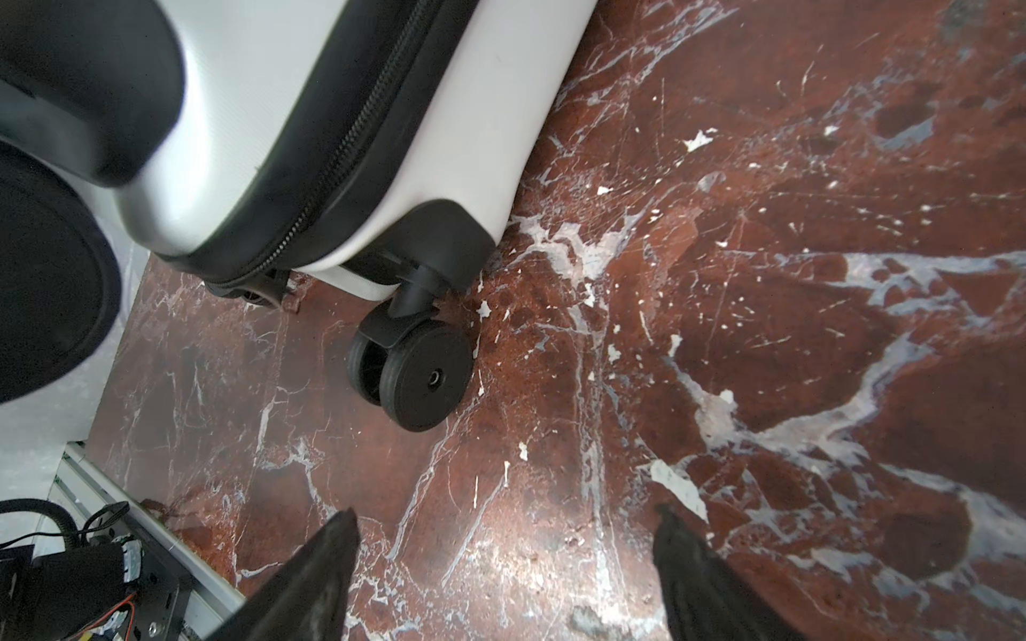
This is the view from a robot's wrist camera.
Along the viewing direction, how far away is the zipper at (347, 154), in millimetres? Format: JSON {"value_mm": 118}
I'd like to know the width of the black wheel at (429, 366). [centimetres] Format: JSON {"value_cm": 5.5}
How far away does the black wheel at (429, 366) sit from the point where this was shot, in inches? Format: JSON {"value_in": 7.4}
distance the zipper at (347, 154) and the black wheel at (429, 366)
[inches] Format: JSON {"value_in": 4.0}
